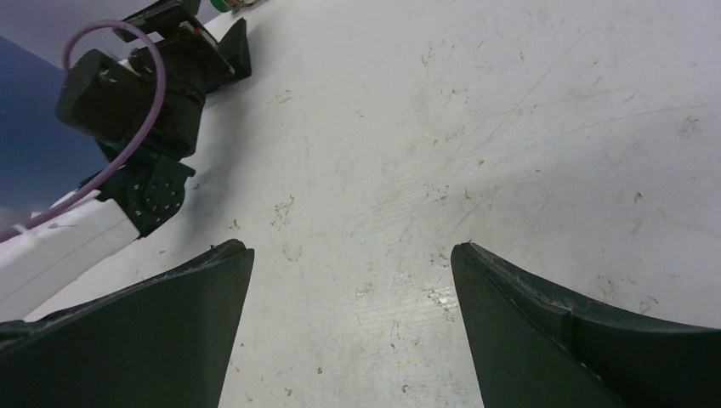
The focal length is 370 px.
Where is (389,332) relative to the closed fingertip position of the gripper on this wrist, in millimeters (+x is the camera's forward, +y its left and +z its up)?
(144, -28, -85)

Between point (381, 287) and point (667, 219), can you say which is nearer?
point (667, 219)

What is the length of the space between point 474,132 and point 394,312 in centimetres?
16.2

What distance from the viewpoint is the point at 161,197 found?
36.8cm

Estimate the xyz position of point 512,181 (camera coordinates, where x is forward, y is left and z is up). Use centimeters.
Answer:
(28.1, -11.8, 1.7)

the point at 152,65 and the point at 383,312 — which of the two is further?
the point at 152,65

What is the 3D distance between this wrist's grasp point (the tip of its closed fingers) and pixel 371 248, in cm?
17.5

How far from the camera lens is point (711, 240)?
0.216m

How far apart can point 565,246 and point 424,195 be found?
0.367ft

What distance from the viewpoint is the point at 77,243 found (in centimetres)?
31.8

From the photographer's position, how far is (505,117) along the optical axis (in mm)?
298

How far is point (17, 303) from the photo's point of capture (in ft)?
0.952

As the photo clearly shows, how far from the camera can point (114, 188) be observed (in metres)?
0.343

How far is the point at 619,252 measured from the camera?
236 millimetres

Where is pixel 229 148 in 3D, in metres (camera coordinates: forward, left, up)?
(0.455, 0.158, 0.068)

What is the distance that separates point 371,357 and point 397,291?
5.6 cm

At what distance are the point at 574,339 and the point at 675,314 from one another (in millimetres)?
210

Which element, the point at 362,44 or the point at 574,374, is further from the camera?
the point at 362,44

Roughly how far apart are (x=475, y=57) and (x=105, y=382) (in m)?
0.343

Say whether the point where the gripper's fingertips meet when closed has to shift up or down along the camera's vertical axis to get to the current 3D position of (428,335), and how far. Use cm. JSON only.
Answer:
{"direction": "down", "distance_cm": 8.2}

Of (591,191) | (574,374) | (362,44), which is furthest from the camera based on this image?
(362,44)

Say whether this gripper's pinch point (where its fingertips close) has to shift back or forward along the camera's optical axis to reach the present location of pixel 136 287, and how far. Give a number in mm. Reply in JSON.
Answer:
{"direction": "back", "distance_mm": 56}

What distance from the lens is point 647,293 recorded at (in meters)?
0.223

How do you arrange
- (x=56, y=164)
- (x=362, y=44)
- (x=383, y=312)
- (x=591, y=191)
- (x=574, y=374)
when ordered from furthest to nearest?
(x=56, y=164), (x=362, y=44), (x=383, y=312), (x=591, y=191), (x=574, y=374)

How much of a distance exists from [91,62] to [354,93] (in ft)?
0.790

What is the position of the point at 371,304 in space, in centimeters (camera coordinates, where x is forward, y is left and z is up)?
(30.8, -1.1, -8.4)

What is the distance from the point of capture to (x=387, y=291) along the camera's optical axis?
30.4cm
